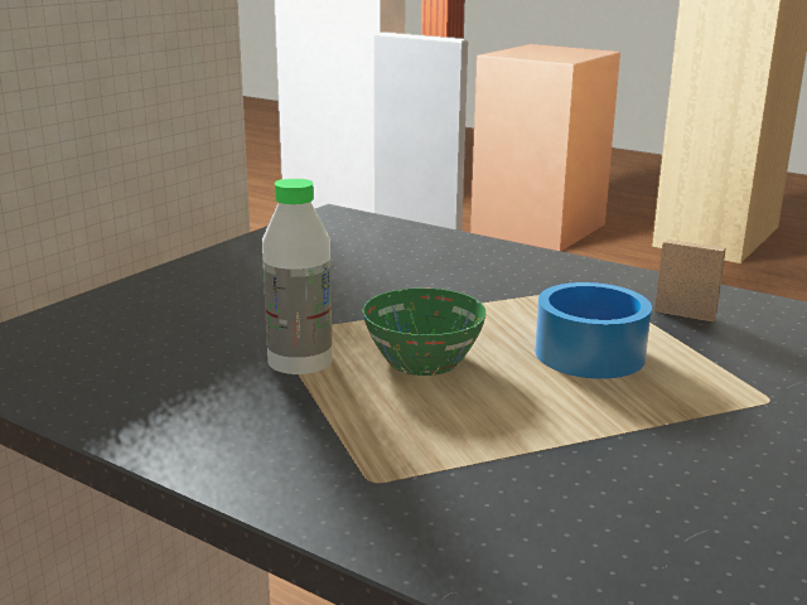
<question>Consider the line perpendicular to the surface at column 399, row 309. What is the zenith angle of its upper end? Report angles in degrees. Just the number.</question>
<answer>68</answer>
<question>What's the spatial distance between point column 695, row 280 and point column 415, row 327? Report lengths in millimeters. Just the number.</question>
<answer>265</answer>
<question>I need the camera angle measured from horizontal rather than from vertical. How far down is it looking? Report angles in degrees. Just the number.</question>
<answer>22</answer>
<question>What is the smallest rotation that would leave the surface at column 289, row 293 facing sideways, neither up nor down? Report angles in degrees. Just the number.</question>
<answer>0</answer>
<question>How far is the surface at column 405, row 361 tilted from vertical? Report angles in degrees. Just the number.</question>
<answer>30</answer>
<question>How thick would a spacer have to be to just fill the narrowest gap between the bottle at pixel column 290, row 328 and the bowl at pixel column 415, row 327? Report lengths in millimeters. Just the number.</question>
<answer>25</answer>
